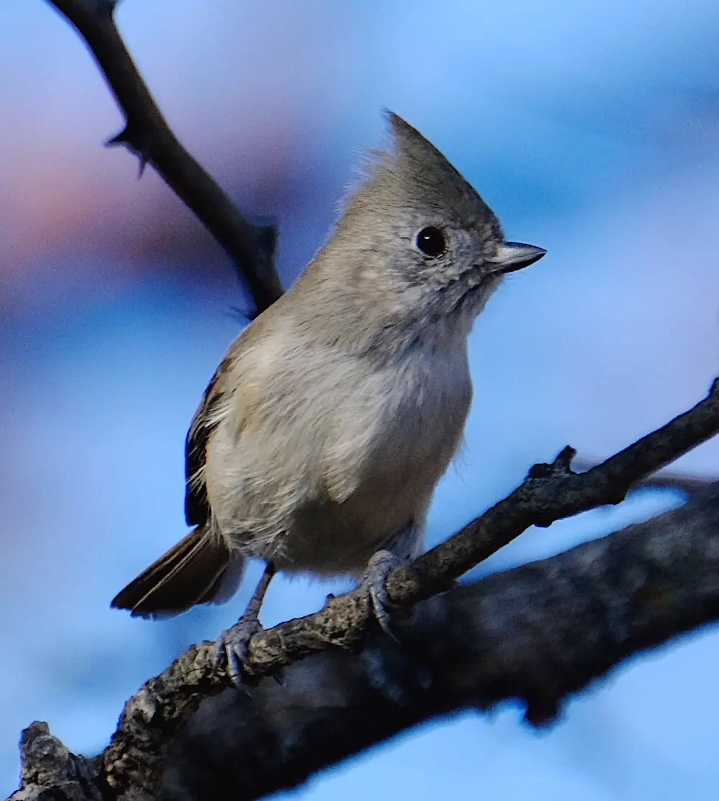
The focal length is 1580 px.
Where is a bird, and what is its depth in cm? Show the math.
Pixel: (340, 395)
Opposite edges: (220, 644), (460, 175)
Span in the image = √((460 − 220)² + (644 − 175)²) = 527 px
Actual span ≈ 10.3 cm
Depth = focal length × actual span / span in the image = 1580 × 10.3 / 527 = 30.9 cm
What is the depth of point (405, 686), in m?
0.259
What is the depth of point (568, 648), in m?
0.240
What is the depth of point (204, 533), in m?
0.347
